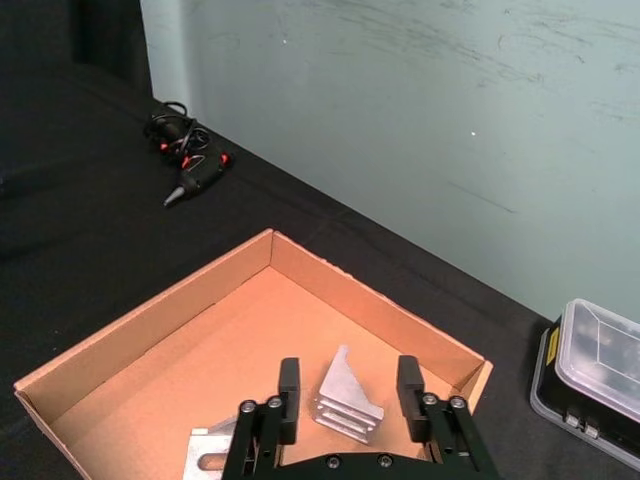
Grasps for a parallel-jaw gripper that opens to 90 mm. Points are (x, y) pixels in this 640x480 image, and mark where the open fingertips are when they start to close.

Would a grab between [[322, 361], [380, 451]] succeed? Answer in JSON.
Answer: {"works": true}

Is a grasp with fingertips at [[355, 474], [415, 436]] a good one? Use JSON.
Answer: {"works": false, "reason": "slips"}

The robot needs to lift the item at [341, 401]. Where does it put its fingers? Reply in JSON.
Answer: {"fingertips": [[291, 428], [365, 386]]}

